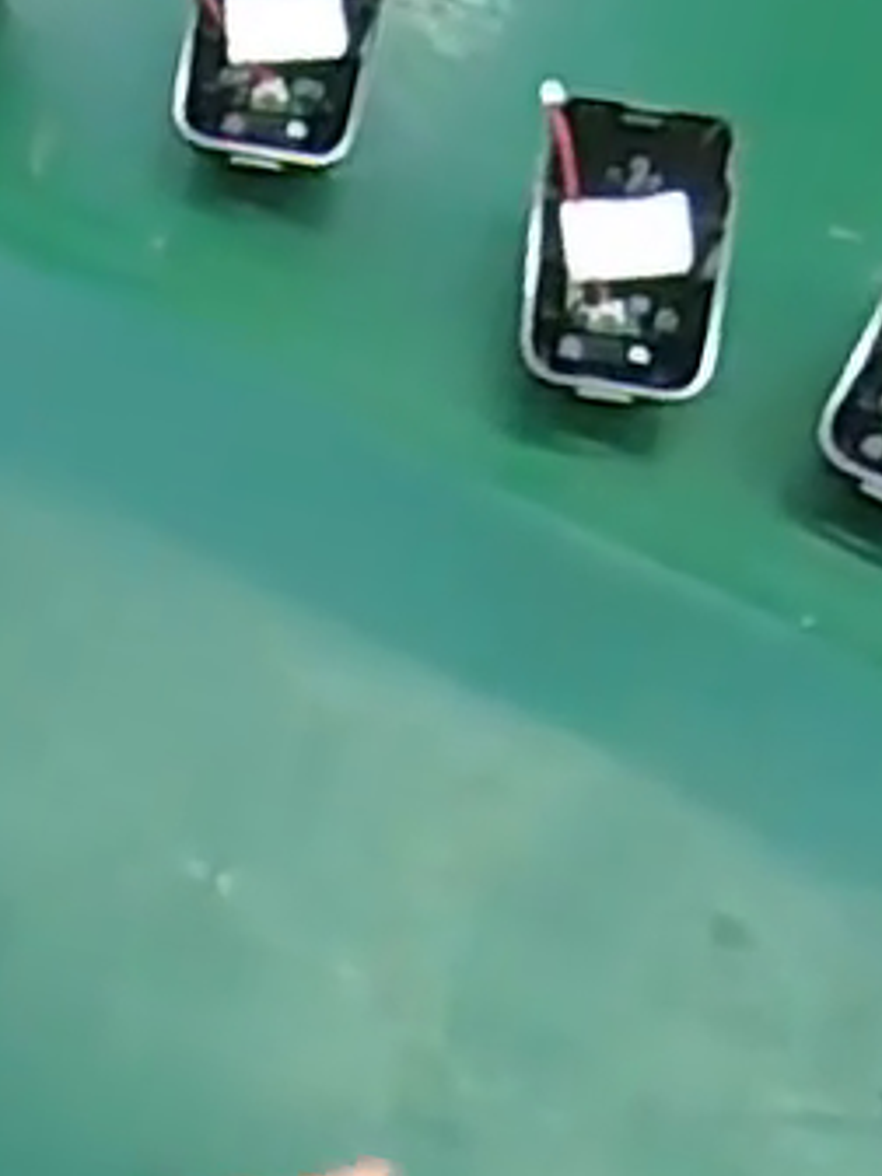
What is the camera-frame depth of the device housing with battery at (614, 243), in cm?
46.4
